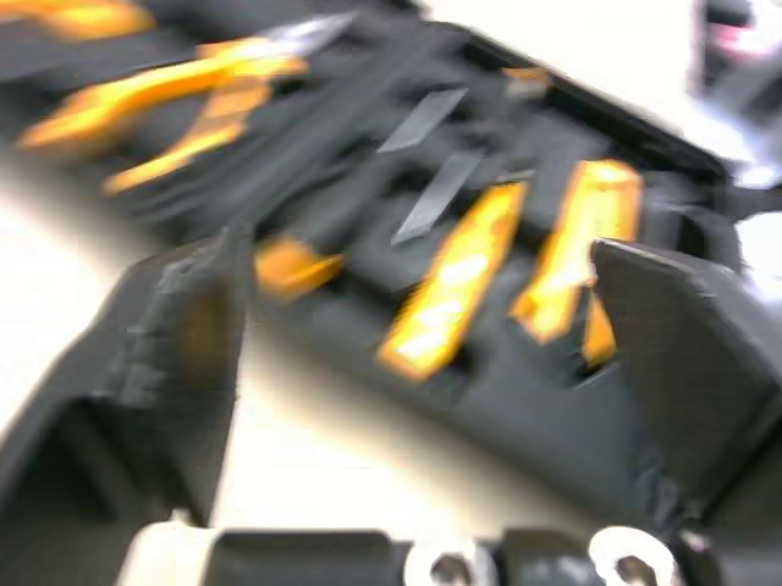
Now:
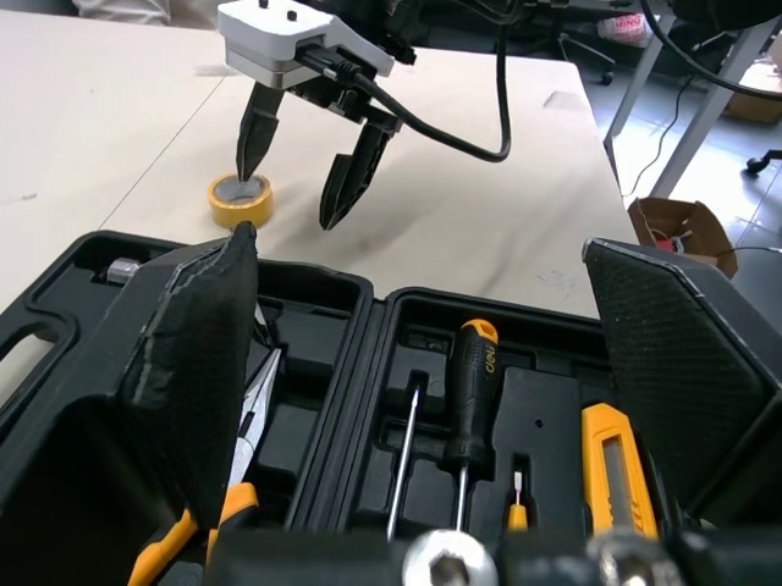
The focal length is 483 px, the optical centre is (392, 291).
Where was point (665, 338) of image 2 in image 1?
on the gripper
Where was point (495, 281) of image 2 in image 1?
hidden
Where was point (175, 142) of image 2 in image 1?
out of view
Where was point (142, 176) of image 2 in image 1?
out of view
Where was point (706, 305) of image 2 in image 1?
on the gripper
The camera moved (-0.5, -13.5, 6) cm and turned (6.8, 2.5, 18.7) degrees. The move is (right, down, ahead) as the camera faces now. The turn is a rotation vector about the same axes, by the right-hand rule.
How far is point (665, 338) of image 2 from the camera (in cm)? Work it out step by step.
Same point in image 1: it moves with the camera, so can't triangulate
Depth ≈ 7.2 cm
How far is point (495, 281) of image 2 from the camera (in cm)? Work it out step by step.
Same point in image 1: hidden, so can't triangulate
Depth ≈ 34.1 cm
